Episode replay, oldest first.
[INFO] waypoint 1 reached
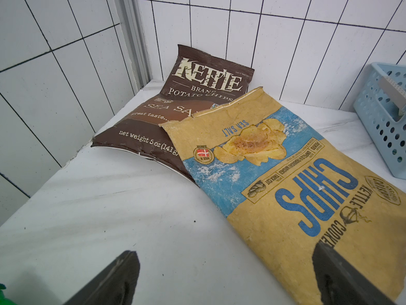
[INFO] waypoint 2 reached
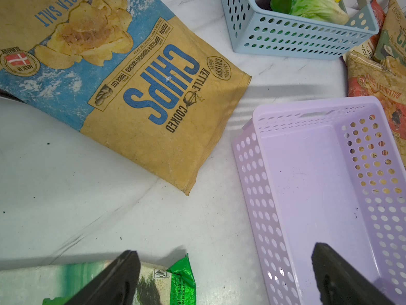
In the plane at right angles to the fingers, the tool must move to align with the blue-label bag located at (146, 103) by 83 mm left and 47 mm up.
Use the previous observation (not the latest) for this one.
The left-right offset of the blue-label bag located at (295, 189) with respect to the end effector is 89 mm right.
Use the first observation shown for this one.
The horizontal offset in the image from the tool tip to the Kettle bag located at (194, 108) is 32 mm left.
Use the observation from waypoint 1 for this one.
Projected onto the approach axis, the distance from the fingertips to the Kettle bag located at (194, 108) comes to 223 mm.
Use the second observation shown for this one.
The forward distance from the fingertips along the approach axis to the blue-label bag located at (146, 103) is 155 mm.
